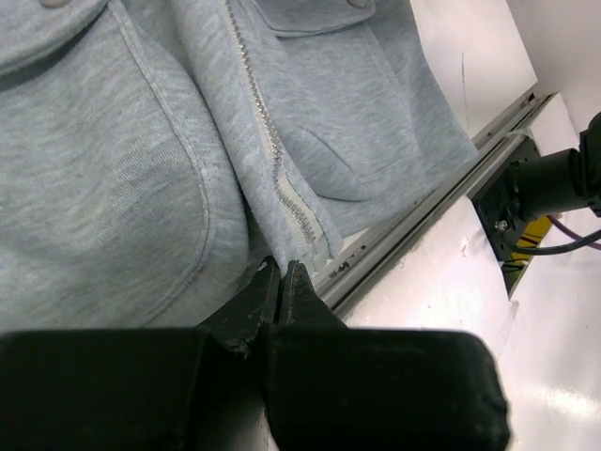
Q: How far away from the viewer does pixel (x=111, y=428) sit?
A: 3 centimeters.
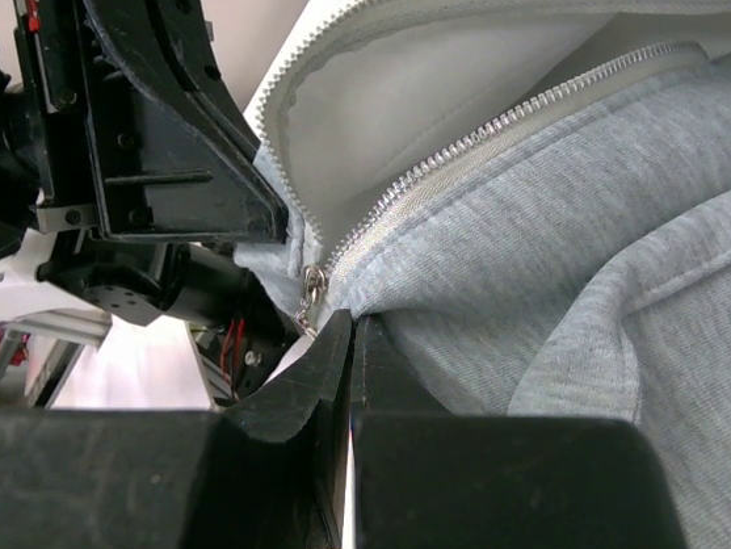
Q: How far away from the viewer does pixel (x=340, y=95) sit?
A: 15 centimeters.
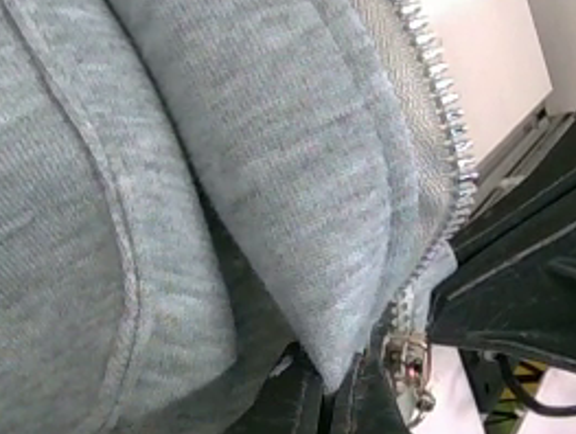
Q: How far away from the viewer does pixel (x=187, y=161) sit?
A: 13 centimeters.
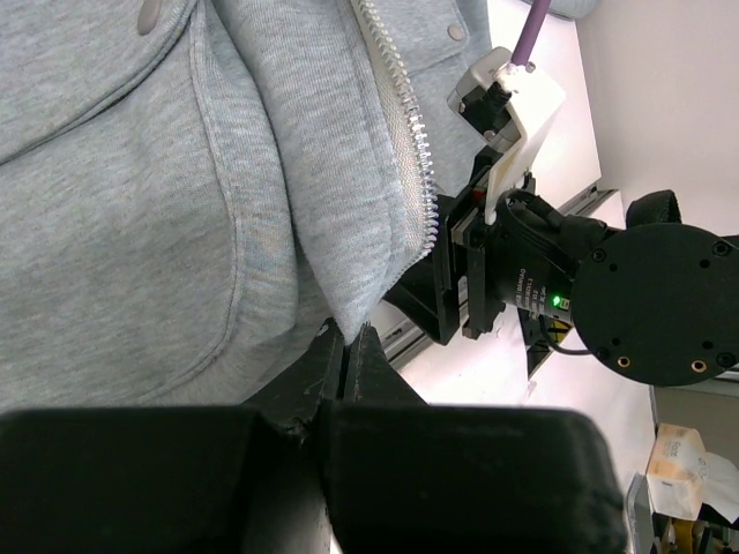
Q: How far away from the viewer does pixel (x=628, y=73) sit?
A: 68 centimeters.
